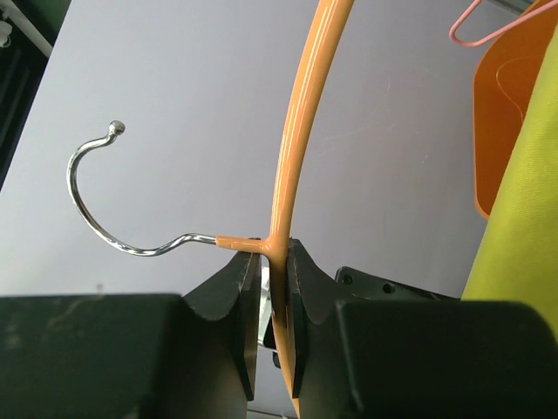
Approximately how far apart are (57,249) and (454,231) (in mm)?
803

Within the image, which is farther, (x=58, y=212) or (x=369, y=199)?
(x=369, y=199)

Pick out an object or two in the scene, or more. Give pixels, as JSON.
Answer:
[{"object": "hanger", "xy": [300, 131]}]

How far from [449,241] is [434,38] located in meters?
0.465

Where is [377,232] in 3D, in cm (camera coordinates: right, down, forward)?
(21.0, 5.0, 73.3)

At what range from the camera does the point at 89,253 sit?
0.588 metres

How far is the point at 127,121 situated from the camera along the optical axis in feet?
2.016

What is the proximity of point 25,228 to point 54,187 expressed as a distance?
0.268ft

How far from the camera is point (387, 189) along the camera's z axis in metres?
0.742

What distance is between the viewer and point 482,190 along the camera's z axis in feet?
1.898

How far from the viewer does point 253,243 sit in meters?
0.126

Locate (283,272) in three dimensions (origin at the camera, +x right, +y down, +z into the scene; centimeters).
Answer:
(0.1, 2.2, 11.9)

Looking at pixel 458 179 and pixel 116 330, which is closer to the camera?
pixel 116 330

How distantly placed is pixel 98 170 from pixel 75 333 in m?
0.648

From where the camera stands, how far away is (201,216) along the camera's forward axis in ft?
2.099

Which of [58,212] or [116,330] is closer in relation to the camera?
[116,330]

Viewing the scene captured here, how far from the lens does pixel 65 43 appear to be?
1.980 ft

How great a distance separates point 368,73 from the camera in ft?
2.426
